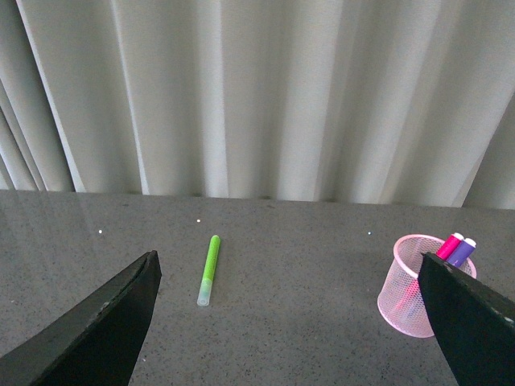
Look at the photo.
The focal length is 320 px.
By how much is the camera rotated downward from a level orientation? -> 31 deg.
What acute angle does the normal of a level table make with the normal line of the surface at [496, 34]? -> 88 deg.
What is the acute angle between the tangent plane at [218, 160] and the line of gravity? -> 5 deg.
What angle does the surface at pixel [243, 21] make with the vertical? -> 3 deg.
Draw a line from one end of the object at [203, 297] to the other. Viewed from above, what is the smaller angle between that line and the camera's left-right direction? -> 88 deg.
